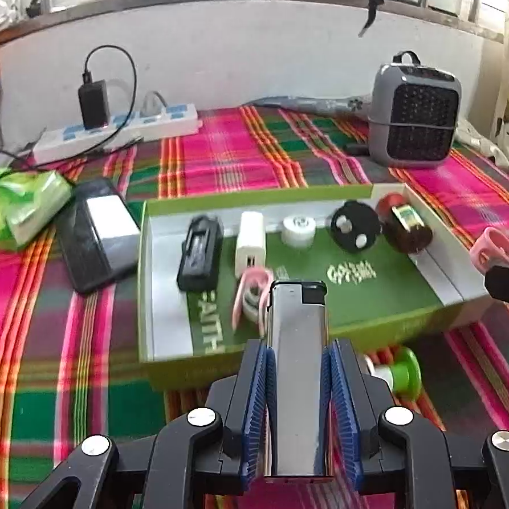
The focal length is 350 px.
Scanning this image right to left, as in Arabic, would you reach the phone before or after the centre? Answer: After
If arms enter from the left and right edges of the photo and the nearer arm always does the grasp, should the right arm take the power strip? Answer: No
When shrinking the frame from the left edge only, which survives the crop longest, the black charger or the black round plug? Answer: The black round plug
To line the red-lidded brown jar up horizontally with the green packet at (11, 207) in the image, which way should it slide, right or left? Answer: Left
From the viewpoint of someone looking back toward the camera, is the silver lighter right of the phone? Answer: No
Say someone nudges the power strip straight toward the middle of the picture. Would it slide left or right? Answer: Right
